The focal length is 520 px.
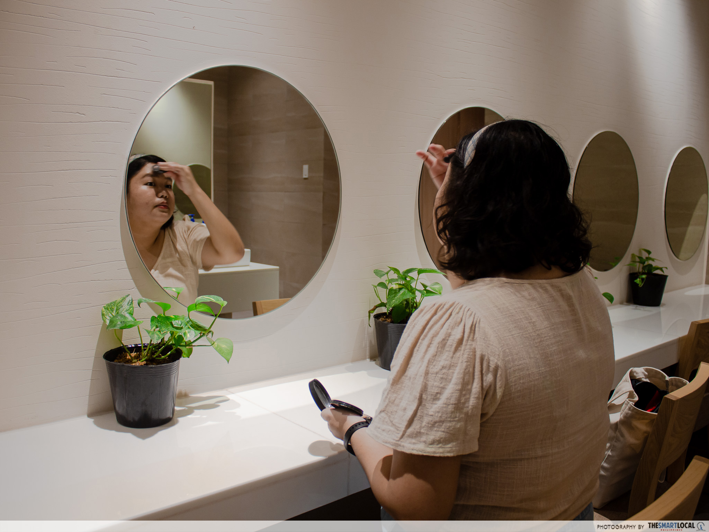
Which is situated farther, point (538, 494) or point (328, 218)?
point (328, 218)

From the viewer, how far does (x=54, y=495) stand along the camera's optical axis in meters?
0.94

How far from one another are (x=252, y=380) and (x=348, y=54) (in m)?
1.07

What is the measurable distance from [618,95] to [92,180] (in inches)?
108

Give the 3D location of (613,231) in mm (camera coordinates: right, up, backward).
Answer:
(1463, 193, -2914)

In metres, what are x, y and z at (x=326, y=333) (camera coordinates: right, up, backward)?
(-0.09, -0.23, -1.73)

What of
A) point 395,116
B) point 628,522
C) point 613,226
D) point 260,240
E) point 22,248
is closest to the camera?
point 628,522

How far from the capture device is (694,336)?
6.79 ft

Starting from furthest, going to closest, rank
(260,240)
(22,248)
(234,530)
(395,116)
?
(395,116) → (260,240) → (22,248) → (234,530)

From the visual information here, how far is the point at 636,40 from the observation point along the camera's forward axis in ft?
9.56

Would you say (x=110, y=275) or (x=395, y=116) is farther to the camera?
(x=395, y=116)

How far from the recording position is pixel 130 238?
130cm

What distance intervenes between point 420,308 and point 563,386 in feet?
0.82

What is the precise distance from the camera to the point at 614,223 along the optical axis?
2.91 m

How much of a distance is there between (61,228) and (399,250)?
1.10 m

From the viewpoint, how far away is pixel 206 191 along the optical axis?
4.63ft

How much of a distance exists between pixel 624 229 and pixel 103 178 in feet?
9.07

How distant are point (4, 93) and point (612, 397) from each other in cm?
184

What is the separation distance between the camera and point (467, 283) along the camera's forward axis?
0.87 meters

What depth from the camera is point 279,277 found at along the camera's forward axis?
1.58 meters

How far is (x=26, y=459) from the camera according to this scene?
1.08m

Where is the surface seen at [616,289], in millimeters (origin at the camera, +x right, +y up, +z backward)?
(1518, -133, -2988)

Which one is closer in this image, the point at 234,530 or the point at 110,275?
the point at 234,530
